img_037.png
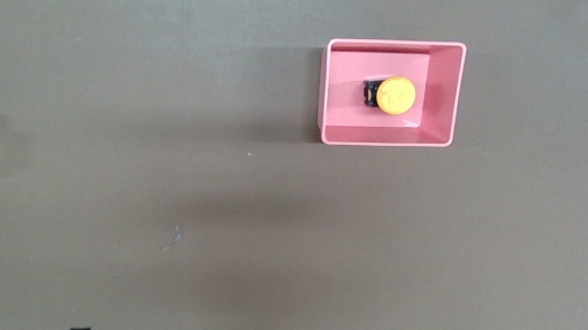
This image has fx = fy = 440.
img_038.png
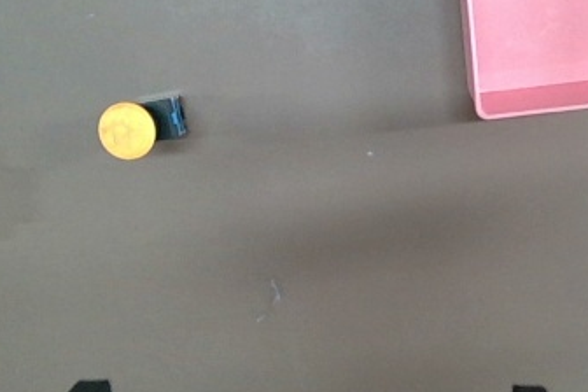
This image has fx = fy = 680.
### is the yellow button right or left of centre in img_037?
right

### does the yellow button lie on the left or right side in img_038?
left

